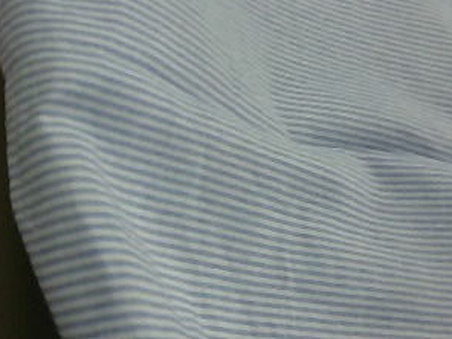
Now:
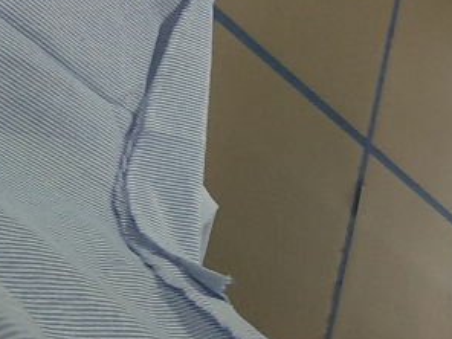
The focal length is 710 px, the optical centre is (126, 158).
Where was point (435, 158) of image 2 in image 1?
out of view
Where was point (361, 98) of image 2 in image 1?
out of view
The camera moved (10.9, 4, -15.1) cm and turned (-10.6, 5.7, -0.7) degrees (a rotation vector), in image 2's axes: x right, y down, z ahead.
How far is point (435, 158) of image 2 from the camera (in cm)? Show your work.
Same point in image 1: out of view, so can't triangulate
Depth ≈ 82.5 cm
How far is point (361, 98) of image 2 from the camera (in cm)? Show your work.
Same point in image 1: out of view, so can't triangulate
Depth ≈ 71.1 cm
